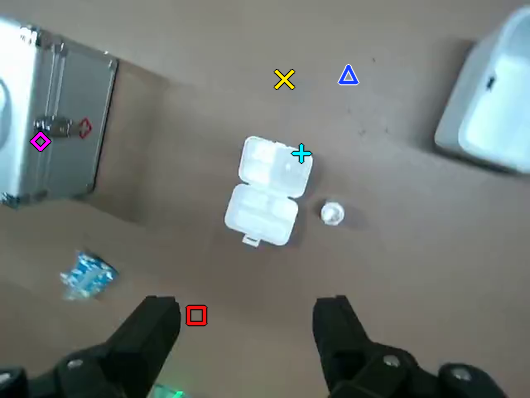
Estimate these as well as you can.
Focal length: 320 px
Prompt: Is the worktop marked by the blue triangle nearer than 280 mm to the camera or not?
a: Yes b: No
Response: b

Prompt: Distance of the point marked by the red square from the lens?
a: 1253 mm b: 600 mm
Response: b

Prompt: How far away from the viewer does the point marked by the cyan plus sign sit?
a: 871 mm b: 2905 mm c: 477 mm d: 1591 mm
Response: c

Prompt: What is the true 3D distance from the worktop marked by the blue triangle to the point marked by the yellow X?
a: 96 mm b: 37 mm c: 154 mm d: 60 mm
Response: a

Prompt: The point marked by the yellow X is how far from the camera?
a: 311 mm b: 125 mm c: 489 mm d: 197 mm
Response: c

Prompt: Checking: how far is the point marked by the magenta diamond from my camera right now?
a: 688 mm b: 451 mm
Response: b

